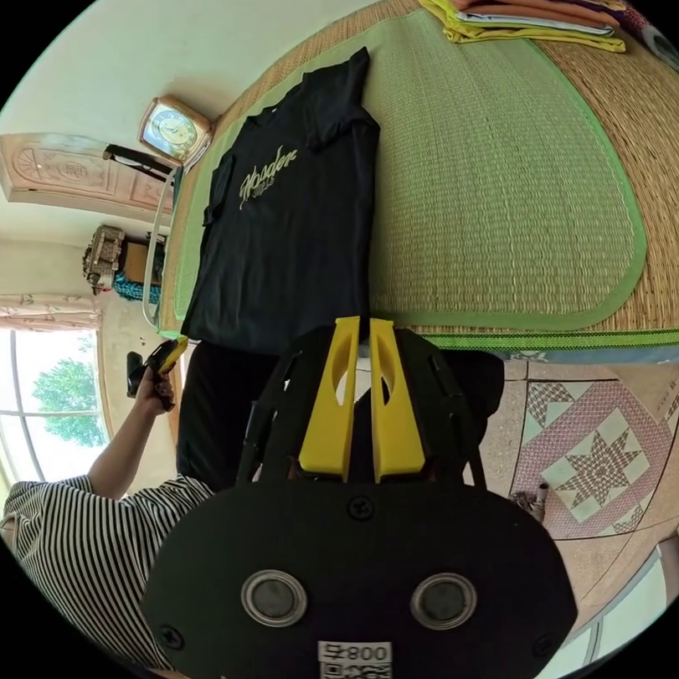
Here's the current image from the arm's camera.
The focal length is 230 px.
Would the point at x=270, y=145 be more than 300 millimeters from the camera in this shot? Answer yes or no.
Yes
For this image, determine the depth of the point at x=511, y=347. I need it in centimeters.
19.1
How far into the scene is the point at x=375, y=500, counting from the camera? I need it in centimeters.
4.8
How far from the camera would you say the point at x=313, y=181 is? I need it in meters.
0.348
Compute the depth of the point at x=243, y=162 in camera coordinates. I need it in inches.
21.3
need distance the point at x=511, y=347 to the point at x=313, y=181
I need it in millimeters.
388
